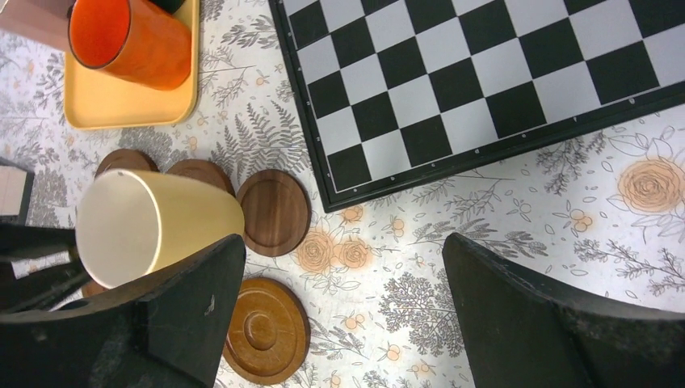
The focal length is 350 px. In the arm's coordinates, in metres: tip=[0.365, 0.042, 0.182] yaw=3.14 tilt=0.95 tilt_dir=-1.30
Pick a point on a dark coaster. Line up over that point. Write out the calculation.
Dark coaster: at (274, 212)
Where the gripper would land: (415, 223)
Gap right in the picture ~ -0.142 m
Gap up in the picture ~ 0.011 m
Picture right, in the arm's axes = (cos(yaw), sin(yaw)) = (cos(3.14), sin(3.14)) = (-1.000, 0.002)
Picture up, in the arm's axes = (-sin(yaw), cos(yaw)) = (-0.002, -1.000)
Move = gap right * picture right + gap up * picture up = -0.142 * (-1.000, 0.002) + 0.011 * (-0.002, -1.000) = (0.142, -0.011) m
New position = tip + move = (0.365, 0.042) + (0.142, -0.011) = (0.507, 0.031) m
Distance to move = sqrt(0.142**2 + (-0.011)**2) = 0.142 m
Lined up already (within 0.02 m)? 0.142 >= 0.02, so no
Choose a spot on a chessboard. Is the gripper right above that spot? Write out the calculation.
Chessboard: at (484, 81)
Where the gripper would land: (415, 223)
Gap right in the picture ~ 0.060 m
Gap up in the picture ~ 0.114 m
Picture right, in the arm's axes = (cos(yaw), sin(yaw)) = (cos(3.14), sin(3.14)) = (-1.000, 0.002)
Picture up, in the arm's axes = (-sin(yaw), cos(yaw)) = (-0.002, -1.000)
Move = gap right * picture right + gap up * picture up = 0.060 * (-1.000, 0.002) + 0.114 * (-0.002, -1.000) = (-0.060, -0.114) m
New position = tip + move = (0.365, 0.042) + (-0.060, -0.114) = (0.305, -0.072) m
Distance to move = sqrt((-0.060)**2 + (-0.114)**2) = 0.129 m
Lined up (within 0.02 m)? 0.129 >= 0.02, so no
